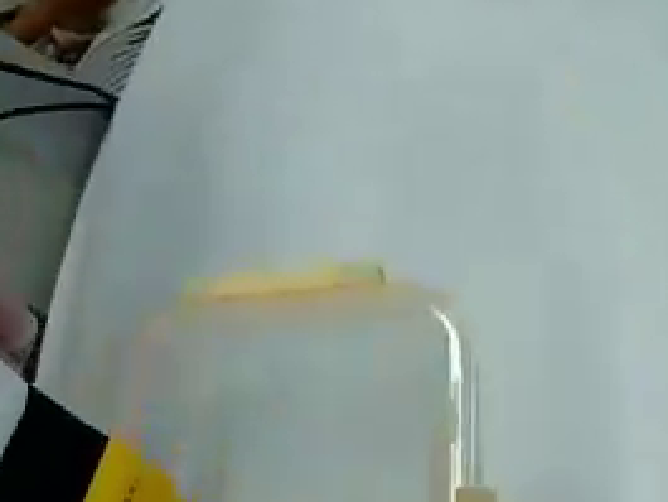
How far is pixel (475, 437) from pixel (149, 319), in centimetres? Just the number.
16.6

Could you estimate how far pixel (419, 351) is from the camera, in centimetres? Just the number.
20.9

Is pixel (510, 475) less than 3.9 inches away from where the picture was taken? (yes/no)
no

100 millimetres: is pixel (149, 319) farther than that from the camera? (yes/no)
yes

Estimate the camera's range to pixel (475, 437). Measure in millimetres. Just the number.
185

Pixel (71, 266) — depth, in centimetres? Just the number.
29.5

